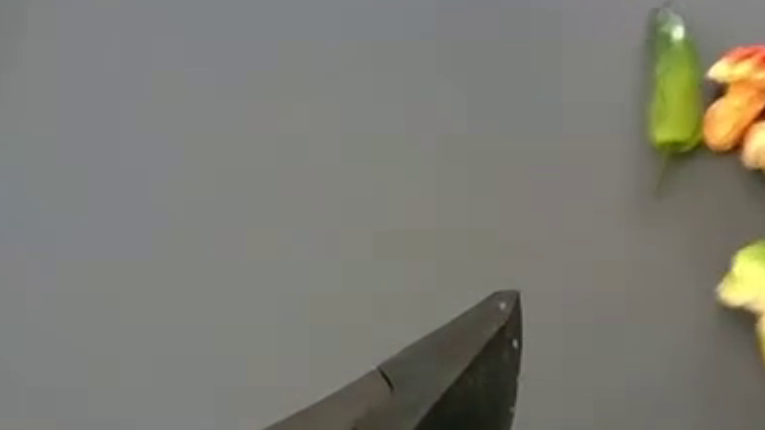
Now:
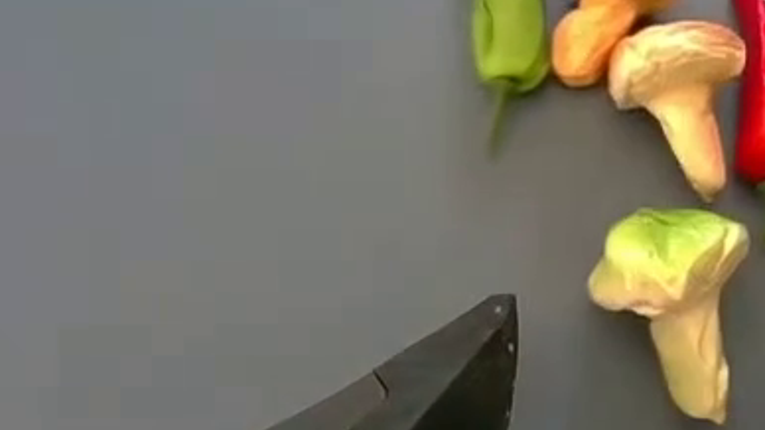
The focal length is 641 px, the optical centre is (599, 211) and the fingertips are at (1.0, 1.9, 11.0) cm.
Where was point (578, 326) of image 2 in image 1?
[705, 318]
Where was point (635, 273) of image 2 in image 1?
[751, 283]
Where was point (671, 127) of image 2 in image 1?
out of view
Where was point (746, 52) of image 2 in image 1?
out of view
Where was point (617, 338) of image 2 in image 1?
[733, 328]
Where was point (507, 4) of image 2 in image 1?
[675, 93]
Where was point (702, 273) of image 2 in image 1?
out of view
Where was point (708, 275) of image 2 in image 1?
out of view
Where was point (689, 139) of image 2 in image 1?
out of view
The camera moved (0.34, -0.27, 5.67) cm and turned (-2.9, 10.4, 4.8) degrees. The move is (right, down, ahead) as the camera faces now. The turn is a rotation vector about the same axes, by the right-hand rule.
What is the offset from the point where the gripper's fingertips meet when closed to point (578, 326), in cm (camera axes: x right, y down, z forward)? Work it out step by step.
Same point in image 1: (705, 318)
Lens distortion: small
Without the rotation = (705, 318) rotated by (2.9, -10.4, -4.8) degrees = (595, 279)
Disparity in y = 279 - 326 = -47 px
Pixels from centre = 279 - 211 = 68 px
Depth = (focal length * move down - pixels from centre * move ahead) / disparity = (641 * (-0.27) - 68 * 5.67) / (-47) = (-173.07 - 385.56) / (-47) = -558.63 / (-47) = 11.9 cm
Right of the camera = (x - centre x) * depth / focal length = (578 - 599) * 11.9 / 641 = -0.4 cm
Down from the camera = (y - centre y) * depth / focal length = (326 - 211) * 11.9 / 641 = 2.1 cm
Offset = (right, down, depth) - fingertips = (-0.4, 2.1, 11.9) - (1.0, 1.9, 11.0) = (-1.4, 0.2, 0.9) cm
Would closing now pinch that exact spot? maybe
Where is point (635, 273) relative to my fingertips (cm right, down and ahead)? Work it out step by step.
Same point in image 1: (751, 283)
Lens distortion: small
Without the rotation = (751, 283) rotated by (2.9, -10.4, -4.8) degrees = (636, 241)
Disparity in y = 241 - 273 = -32 px
Pixels from centre = 241 - 211 = 30 px
Depth = (focal length * move down - pixels from centre * move ahead) / disparity = (641 * (-0.27) - 30 * 5.67) / (-32) = (-173.07 - 170.1) / (-32) = -343.17 / (-32) = 10.7 cm
Right of the camera = (x - centre x) * depth / focal length = (635 - 599) * 10.7 / 641 = 0.6 cm
Down from the camera = (y - centre y) * depth / focal length = (273 - 211) * 10.7 / 641 = 1.0 cm
Offset = (right, down, depth) - fingertips = (0.6, 1.0, 10.7) - (1.0, 1.9, 11.0) = (-0.4, -0.9, -0.3) cm
Would closing now pinch that exact spot? yes
